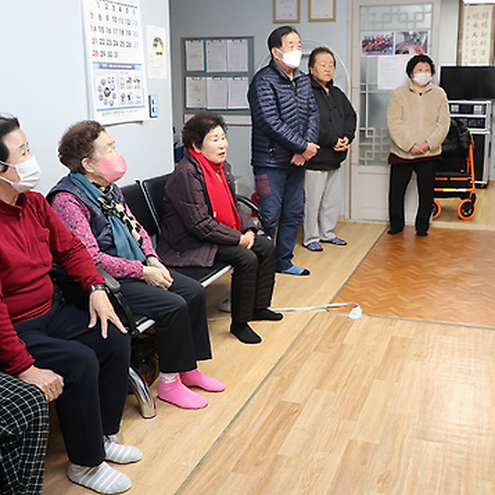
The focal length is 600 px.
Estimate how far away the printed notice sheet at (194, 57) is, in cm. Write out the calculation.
Edge pixels: (193, 39), (194, 71)
Physical size ~ 33.4 cm
Size in the image = sqrt((194 - 193)**2 + (71 - 39)**2) = 32 px
Distance from the camera = focal length * physical size / size in the image = 600 * 33.4 / 32 = 626.2 cm
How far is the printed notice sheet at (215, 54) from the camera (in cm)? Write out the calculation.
Edge pixels: (215, 39), (216, 72)
Physical size ~ 34.3 cm
Size in the image = sqrt((216 - 215)**2 + (72 - 39)**2) = 33 px
Distance from the camera = focal length * physical size / size in the image = 600 * 34.3 / 33 = 623.6 cm
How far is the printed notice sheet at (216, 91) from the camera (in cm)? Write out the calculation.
Edge pixels: (216, 77), (216, 109)
Physical size ~ 34.2 cm
Size in the image = 109 - 77 = 32 px
Distance from the camera = focal length * physical size / size in the image = 600 * 34.2 / 32 = 641.2 cm
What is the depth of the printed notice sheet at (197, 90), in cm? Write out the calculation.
Edge pixels: (195, 76), (195, 109)
Physical size ~ 34.2 cm
Size in the image = 109 - 76 = 33 px
Distance from the camera = focal length * physical size / size in the image = 600 * 34.2 / 33 = 621.8 cm
